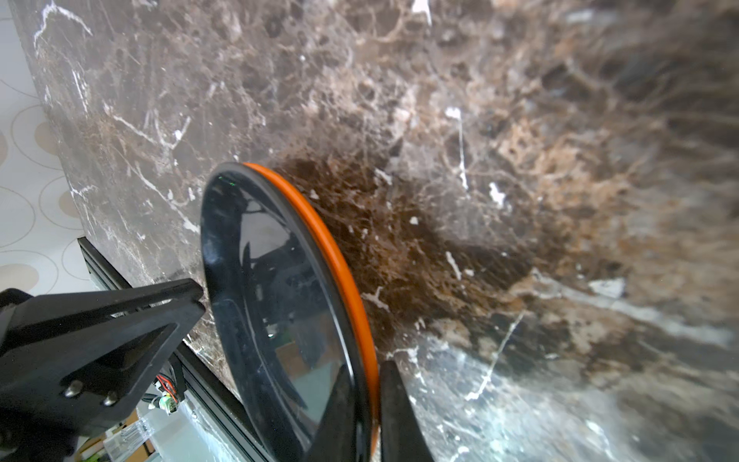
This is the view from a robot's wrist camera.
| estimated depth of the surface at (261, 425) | 15.6cm. |
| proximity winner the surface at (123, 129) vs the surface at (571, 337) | The surface at (571, 337). |
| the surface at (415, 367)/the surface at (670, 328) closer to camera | The surface at (670, 328). |
